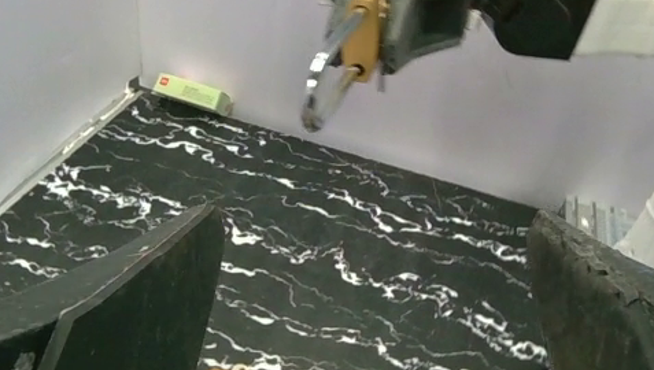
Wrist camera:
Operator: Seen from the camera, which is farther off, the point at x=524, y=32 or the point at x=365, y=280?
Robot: The point at x=365, y=280
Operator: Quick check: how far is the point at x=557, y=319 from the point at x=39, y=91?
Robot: 832 mm
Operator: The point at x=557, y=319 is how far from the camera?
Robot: 124 mm
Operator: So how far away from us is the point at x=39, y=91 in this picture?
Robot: 818 mm
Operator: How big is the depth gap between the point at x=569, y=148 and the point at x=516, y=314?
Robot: 126 mm
